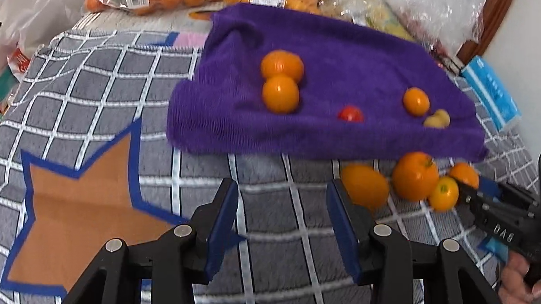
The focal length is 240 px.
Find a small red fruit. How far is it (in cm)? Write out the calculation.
Position in the image: (354, 114)
Edge pixels: (339, 112), (363, 114)
Span in pixels = √((363 - 339)² + (114 - 112)²) = 24 px
True span ≈ 2.2 cm
Depth = focal length × true span / span in pixels = 240 × 2.2 / 24 = 22.0 cm
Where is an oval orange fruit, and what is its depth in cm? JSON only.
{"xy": [415, 174], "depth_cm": 17.4}
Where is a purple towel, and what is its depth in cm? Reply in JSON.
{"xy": [365, 68], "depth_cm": 31.3}
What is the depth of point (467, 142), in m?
0.232
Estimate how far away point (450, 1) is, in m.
0.315
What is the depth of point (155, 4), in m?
0.288
